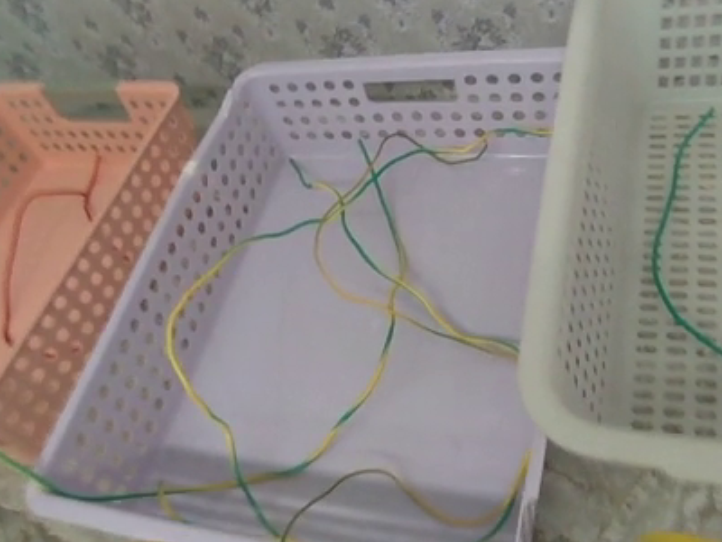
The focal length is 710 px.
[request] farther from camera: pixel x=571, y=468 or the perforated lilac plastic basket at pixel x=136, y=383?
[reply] the perforated lilac plastic basket at pixel x=136, y=383
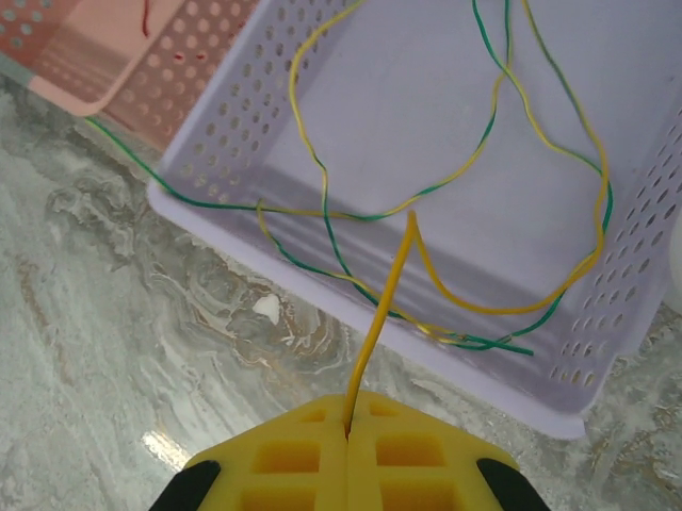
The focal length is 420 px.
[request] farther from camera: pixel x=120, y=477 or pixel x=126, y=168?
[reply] pixel x=126, y=168
